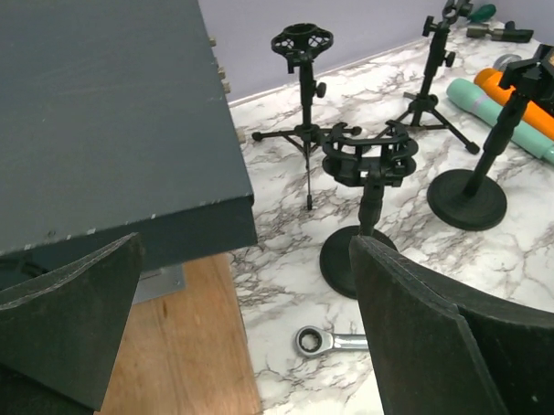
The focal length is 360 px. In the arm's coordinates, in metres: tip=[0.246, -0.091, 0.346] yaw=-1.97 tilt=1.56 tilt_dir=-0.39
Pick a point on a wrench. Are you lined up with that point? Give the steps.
Wrench: at (327, 341)
Where the gripper would land if lowered straight down: (287, 400)
Offset right in the picture ≈ 0.052 m
Offset up in the picture ≈ 0.061 m
Picture right, in the arm's axes = (cos(yaw), sin(yaw)) = (cos(-1.97), sin(-1.97)) = (-0.389, -0.921)
Picture up, in the arm's axes = (-sin(yaw), cos(yaw)) = (0.921, -0.389)
Move = offset right × picture right + offset up × picture up = 0.052 × (-0.389, -0.921) + 0.061 × (0.921, -0.389) = (0.036, -0.072) m
New position = tip + move = (0.246, -0.091) + (0.036, -0.072) = (0.282, -0.163) m
Length of the move = √(0.036² + (-0.072)²) = 0.080 m
Lined up (within 0.02 m)? 0.080 ≥ 0.02, so no
